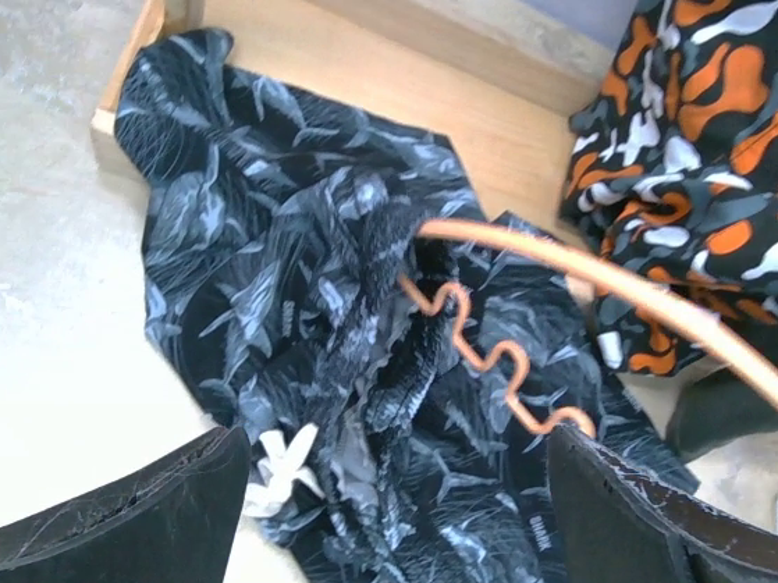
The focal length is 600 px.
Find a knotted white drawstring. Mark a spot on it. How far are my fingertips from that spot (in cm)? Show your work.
Where the fingertips would meet: at (396, 441), depth ~ 14.8 cm
Knotted white drawstring: at (281, 466), depth ~ 36.7 cm
Forward = object depth - fingertip depth = 36.7 - 14.8 = 21.9 cm
Right of the fingertips ~ -8.2 cm
Down from the fingertips ~ 5.3 cm
Distance = sqrt(forward**2 + right**2 + down**2) = sqrt(21.9**2 + (-8.2)**2 + 5.3**2) = 24.0 cm
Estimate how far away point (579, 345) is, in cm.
49.7
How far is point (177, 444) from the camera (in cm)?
39.9
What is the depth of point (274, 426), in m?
0.388
